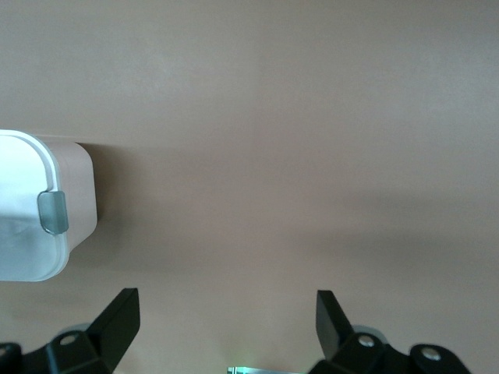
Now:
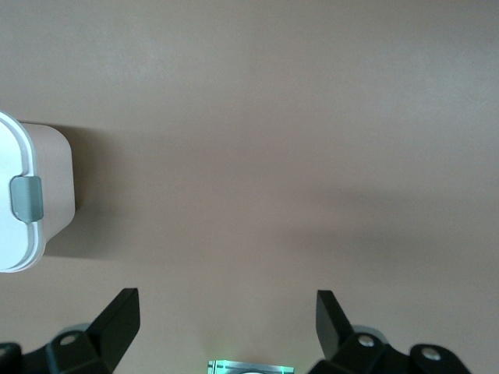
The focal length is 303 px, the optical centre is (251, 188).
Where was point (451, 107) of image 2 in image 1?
[467, 106]
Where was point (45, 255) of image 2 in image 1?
[71, 264]
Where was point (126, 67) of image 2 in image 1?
[141, 83]
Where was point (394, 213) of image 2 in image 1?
[411, 216]
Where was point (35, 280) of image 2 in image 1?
[63, 288]
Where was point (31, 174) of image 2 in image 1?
[55, 189]
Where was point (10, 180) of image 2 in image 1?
[37, 195]
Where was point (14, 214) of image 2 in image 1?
[43, 227]
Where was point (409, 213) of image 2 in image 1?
[427, 215]
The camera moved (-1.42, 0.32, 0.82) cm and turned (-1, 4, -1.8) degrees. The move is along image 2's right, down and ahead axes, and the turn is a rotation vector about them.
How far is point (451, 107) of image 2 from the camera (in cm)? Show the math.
Match in image 1: (467, 106)
Lens distortion: small
With the camera's turn undone = (467, 106) rotated by (1, -4, 1.8) degrees = (440, 110)
Shift in x = 440 - 451 = -11 px
Pixels from centre = 440 - 251 = 189 px
Depth = (focal length * move right - pixels from centre * move ahead) / shift = (303 * (-1.42) - 189 * 0.82) / (-11) = (-430.26 - 154.98) / (-11) = -585.24 / (-11) = 53.2 cm
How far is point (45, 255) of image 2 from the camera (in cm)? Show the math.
Match in image 1: (71, 264)
Lens distortion: small
With the camera's turn undone = (71, 264) rotated by (1, -4, 1.8) degrees = (40, 256)
Shift in x = 40 - 45 = -5 px, too small to triangulate
Depth ≈ 60.5 cm
